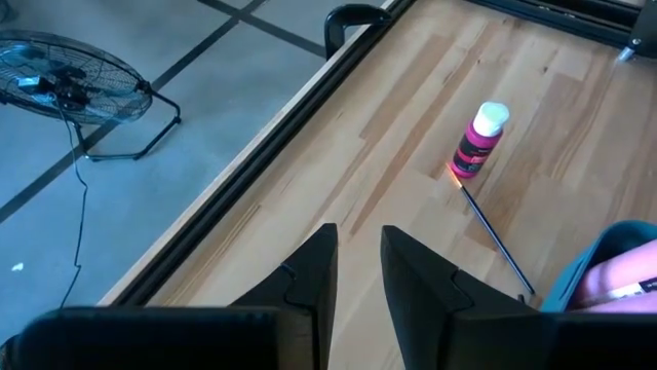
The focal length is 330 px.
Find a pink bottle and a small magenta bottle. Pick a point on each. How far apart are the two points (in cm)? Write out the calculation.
Pink bottle: at (621, 278), depth ~ 24.0 cm
Small magenta bottle: at (482, 135), depth ~ 32.2 cm
Difference across the image ~ 13.4 cm
Depth difference = 32.2 - 24.0 = 8.2 cm
Distance = sqrt(difference across the image**2 + depth difference**2) = sqrt(13.4**2 + 8.2**2) = 15.7 cm
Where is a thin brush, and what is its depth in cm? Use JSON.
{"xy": [464, 190], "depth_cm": 37.9}
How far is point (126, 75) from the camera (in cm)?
121.0
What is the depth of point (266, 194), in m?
0.397
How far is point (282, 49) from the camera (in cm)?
178.8
